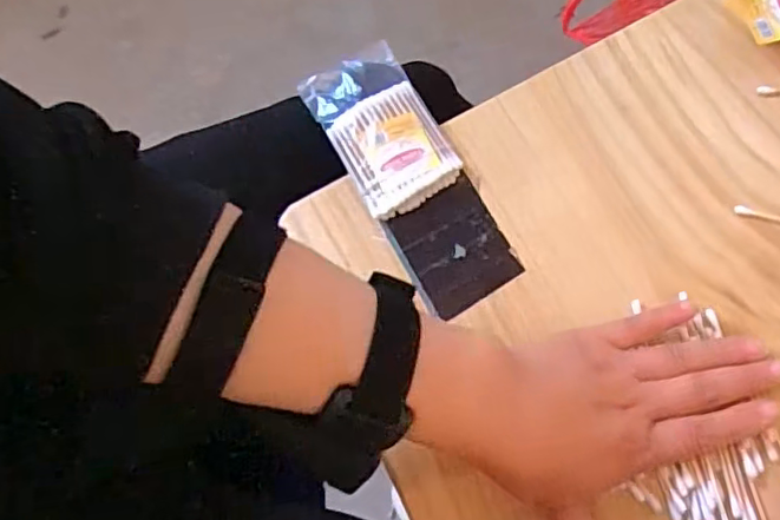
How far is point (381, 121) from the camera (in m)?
0.43
